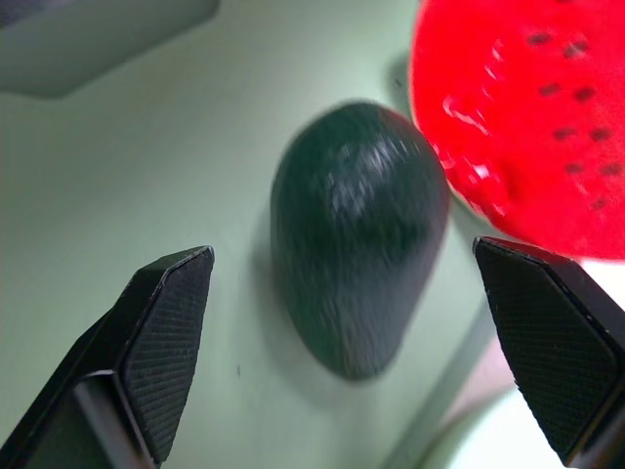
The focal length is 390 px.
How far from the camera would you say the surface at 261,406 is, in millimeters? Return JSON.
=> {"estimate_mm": 123}
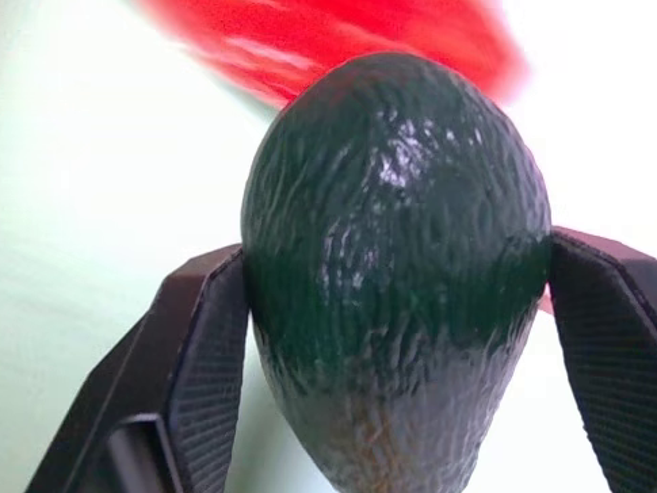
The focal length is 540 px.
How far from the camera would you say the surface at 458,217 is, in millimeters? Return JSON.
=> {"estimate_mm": 72}
